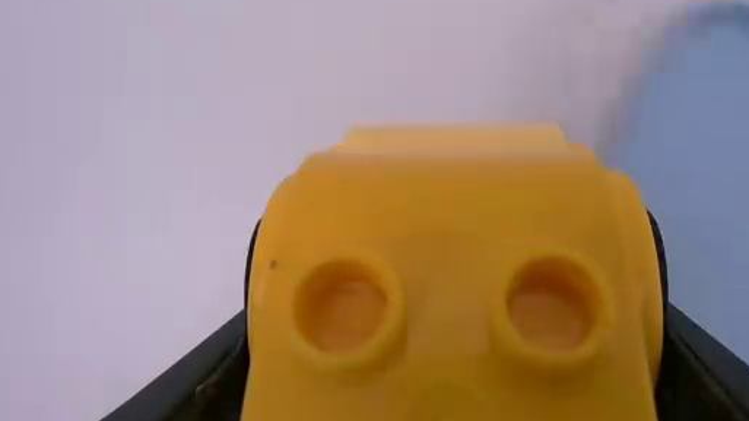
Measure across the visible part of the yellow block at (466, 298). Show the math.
Actual span ≈ 5.3 cm
Opposite edges: (250, 298), (660, 298)
Span in pixels = 660 - 250 = 410 px
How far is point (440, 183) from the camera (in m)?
0.077
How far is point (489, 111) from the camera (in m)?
0.205
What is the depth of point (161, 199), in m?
0.182
